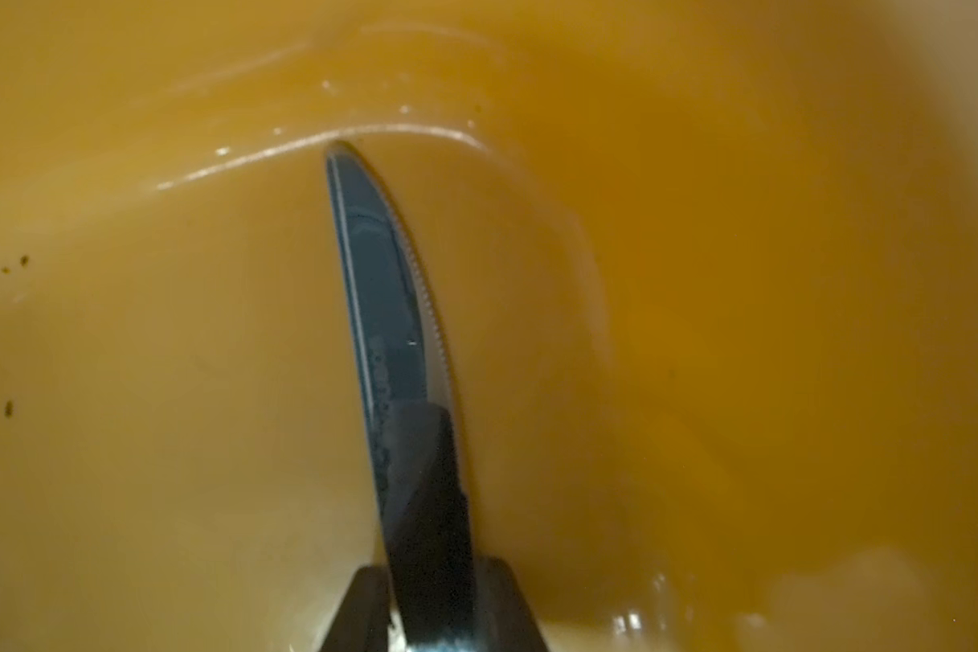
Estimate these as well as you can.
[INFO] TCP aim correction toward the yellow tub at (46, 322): Left 7cm and up 4cm.
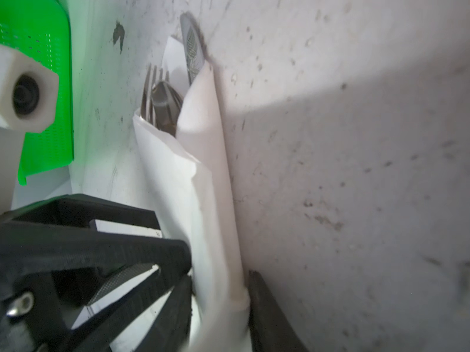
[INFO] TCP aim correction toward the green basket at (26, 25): Left 28cm and up 14cm.
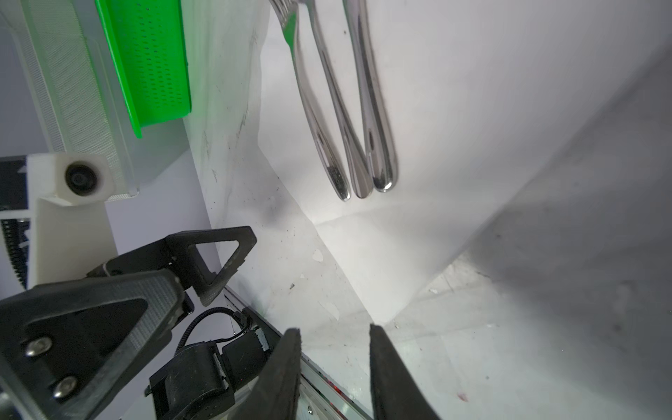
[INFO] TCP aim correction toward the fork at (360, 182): Right 2cm and up 3cm.
